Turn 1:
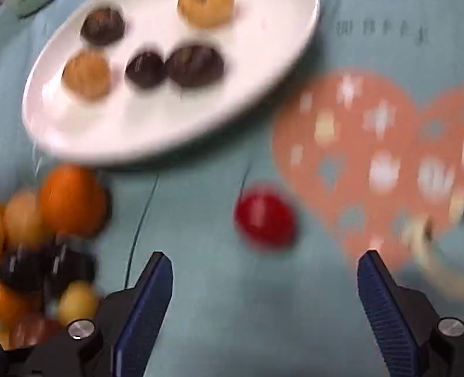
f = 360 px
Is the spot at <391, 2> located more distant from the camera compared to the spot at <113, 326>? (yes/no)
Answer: yes
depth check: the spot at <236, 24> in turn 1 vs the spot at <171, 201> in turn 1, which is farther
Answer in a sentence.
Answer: Of the spot at <236, 24> in turn 1 and the spot at <171, 201> in turn 1, the one farther from the camera is the spot at <236, 24> in turn 1.
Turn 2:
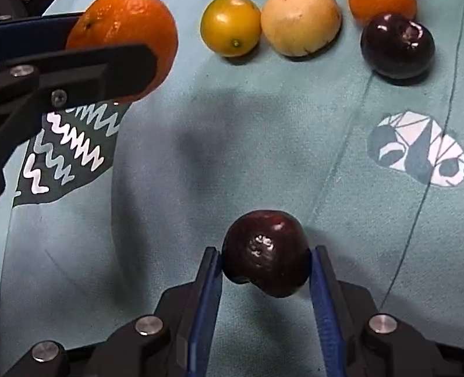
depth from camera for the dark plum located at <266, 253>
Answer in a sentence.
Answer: The dark plum located at <266, 253> is at a depth of 4.5 inches.
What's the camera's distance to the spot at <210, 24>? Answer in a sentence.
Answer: The camera sees the spot at <210, 24> at a depth of 7.6 inches.
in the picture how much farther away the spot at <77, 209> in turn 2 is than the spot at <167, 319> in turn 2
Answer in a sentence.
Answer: Behind the spot at <167, 319> in turn 2, at a greater camera distance, sits the spot at <77, 209> in turn 2, by 5.5 inches.
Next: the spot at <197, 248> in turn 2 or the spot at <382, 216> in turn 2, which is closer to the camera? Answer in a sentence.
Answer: Between the spot at <382, 216> in turn 2 and the spot at <197, 248> in turn 2, the nearer to the camera turns out to be the spot at <382, 216> in turn 2.
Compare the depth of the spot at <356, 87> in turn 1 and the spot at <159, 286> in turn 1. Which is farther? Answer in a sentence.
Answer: Seen from the camera, of the spot at <356, 87> in turn 1 and the spot at <159, 286> in turn 1 the further one is the spot at <356, 87> in turn 1.
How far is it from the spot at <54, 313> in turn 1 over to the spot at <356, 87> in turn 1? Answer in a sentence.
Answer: Between the spot at <54, 313> in turn 1 and the spot at <356, 87> in turn 1, the distance is 9.5 inches.
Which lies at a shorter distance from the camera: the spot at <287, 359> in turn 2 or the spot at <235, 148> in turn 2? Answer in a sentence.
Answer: Checking the spot at <287, 359> in turn 2 against the spot at <235, 148> in turn 2, the one with less depth is the spot at <287, 359> in turn 2.
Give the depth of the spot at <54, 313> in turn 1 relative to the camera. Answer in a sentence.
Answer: The picture puts the spot at <54, 313> in turn 1 at a depth of 7.8 inches.
